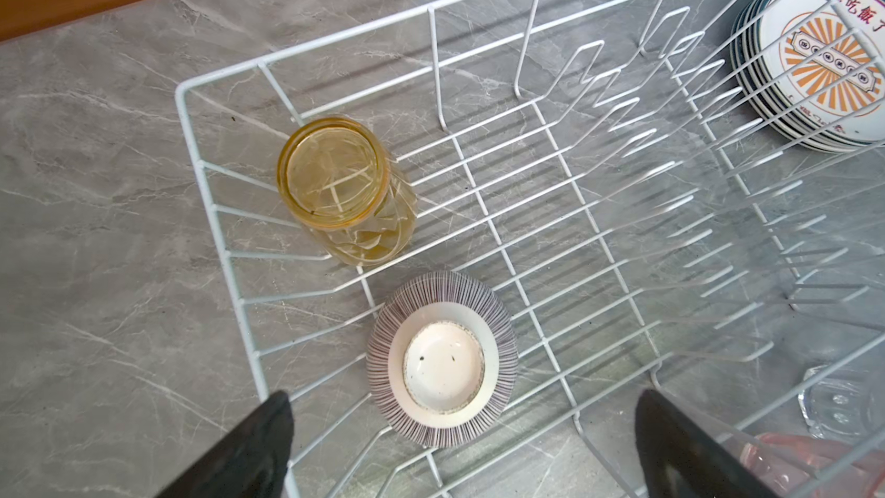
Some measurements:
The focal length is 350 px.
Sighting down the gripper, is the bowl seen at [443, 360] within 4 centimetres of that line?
No
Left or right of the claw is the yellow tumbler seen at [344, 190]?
left
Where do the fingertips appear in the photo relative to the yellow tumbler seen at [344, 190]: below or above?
Below
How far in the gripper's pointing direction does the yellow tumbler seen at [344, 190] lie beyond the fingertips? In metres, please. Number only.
0.125
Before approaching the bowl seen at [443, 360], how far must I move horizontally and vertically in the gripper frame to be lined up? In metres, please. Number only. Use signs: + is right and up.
[-0.011, -0.084]
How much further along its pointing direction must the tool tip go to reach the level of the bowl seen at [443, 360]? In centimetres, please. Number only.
9.3
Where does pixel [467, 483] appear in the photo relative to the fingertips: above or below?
Below
